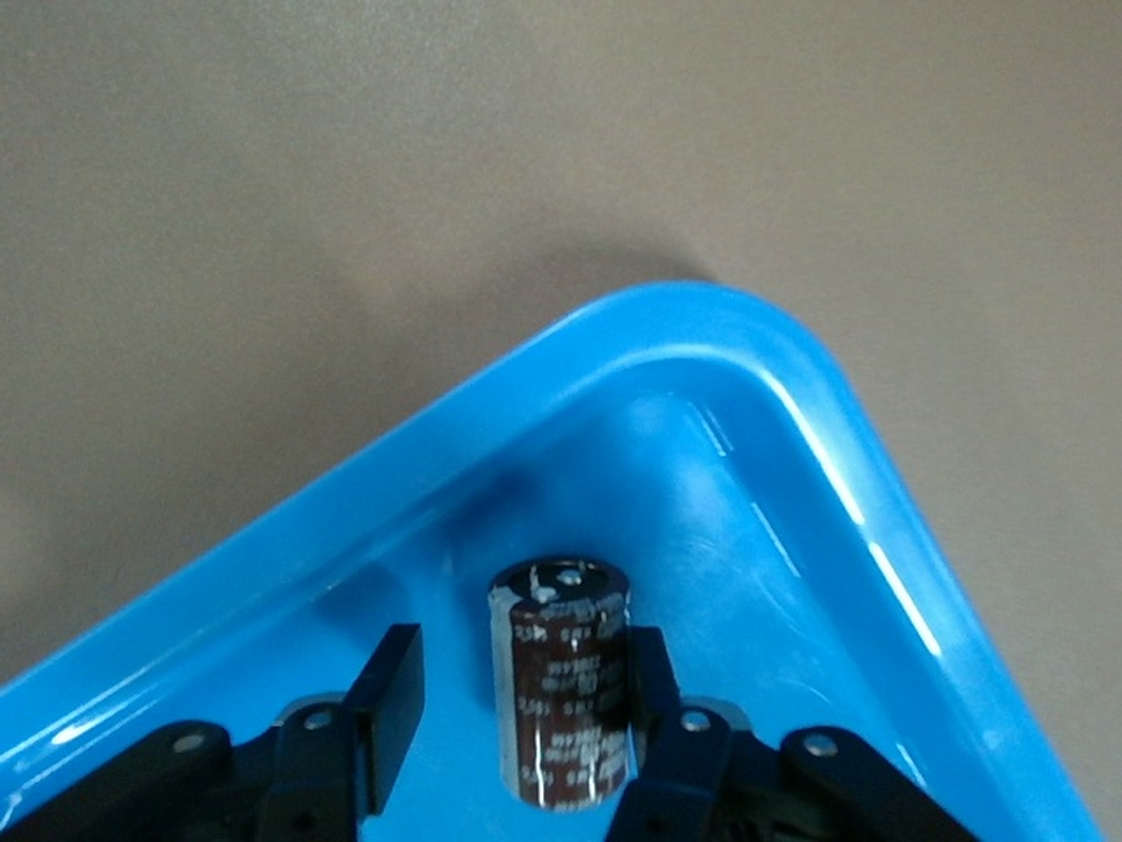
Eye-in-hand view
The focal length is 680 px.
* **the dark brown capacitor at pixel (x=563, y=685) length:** 5.2 cm
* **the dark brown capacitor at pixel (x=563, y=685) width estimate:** 2.7 cm
